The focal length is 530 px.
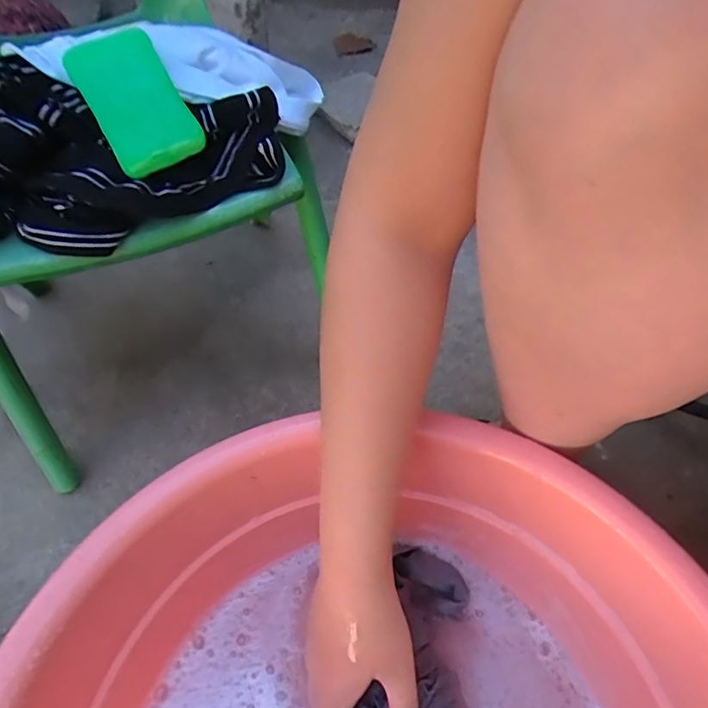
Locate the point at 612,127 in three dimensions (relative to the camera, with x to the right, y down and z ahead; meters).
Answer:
(0.076, -0.067, 0.155)

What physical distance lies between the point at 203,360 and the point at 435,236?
16.59 inches

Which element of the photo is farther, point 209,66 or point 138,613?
point 209,66

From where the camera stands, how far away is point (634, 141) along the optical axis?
0.153 m

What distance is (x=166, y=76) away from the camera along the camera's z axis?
0.388 meters

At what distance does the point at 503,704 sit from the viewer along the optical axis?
39.7 centimetres

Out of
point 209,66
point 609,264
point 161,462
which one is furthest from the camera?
point 161,462

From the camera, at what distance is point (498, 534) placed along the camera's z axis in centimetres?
43.0

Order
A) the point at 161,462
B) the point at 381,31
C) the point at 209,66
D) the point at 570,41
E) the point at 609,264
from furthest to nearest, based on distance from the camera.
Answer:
the point at 381,31 → the point at 161,462 → the point at 209,66 → the point at 609,264 → the point at 570,41

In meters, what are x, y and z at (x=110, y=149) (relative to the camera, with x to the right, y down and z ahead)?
(-0.171, -0.143, 0.371)

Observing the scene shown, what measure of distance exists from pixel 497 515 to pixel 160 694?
29.0 cm

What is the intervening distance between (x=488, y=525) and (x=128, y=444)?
38.7 cm

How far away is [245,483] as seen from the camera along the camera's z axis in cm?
39.8

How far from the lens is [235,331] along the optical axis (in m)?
0.670

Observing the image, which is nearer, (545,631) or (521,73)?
(521,73)

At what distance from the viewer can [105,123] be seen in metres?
0.369

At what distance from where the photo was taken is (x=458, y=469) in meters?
0.423

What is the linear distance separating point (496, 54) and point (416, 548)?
0.391 meters

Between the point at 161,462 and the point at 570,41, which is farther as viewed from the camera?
the point at 161,462

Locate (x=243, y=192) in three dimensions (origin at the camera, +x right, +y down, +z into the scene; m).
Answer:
(-0.086, -0.125, 0.409)

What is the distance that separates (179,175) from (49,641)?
1.027 ft

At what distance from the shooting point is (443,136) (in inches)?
9.71

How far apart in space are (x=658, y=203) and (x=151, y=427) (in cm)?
54.8
